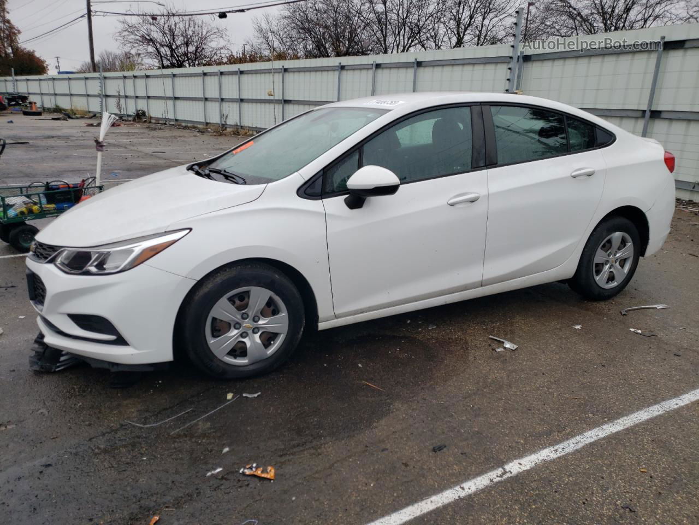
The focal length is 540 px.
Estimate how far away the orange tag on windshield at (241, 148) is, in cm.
429.3
